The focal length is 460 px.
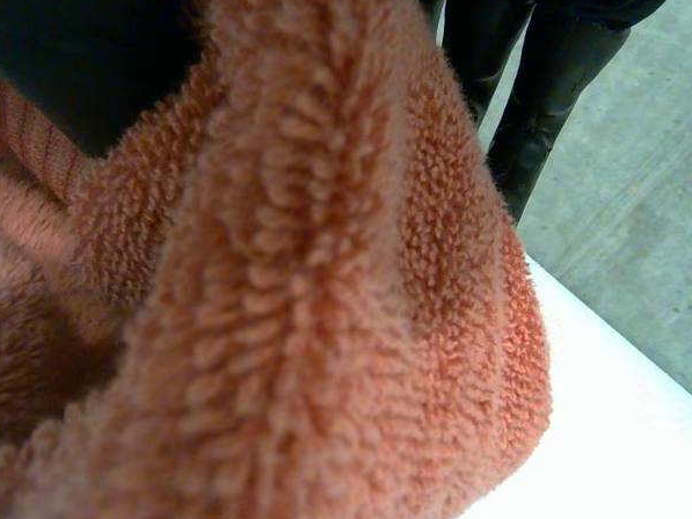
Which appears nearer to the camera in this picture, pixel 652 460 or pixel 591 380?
pixel 652 460

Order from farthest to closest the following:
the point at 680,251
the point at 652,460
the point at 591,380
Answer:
the point at 680,251, the point at 591,380, the point at 652,460

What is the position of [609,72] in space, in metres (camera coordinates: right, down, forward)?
(0.297, -0.211, 0.516)

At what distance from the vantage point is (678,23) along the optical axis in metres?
0.48

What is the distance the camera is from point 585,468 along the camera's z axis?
0.681 ft

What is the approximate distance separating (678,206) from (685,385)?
18.4 cm

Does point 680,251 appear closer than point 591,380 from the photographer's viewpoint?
No

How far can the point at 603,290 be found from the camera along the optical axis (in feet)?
1.70

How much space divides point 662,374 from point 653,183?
0.655ft

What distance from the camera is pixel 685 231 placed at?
18.62 inches

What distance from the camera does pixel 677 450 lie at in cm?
29.7

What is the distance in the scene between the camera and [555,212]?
54.9cm

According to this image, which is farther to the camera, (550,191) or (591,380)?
(550,191)

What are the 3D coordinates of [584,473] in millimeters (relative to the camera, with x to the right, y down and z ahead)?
(106, 95, 203)

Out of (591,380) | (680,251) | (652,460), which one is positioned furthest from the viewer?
(680,251)

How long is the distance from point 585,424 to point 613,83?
1.400 ft

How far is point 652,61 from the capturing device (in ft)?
1.61

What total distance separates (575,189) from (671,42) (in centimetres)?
17.2

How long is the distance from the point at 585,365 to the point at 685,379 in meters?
0.24

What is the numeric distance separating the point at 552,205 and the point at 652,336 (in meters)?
0.18

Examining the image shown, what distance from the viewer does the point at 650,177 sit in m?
0.49

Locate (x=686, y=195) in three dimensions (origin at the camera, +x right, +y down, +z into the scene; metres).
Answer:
(0.351, -0.066, 0.473)

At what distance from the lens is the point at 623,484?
0.708ft
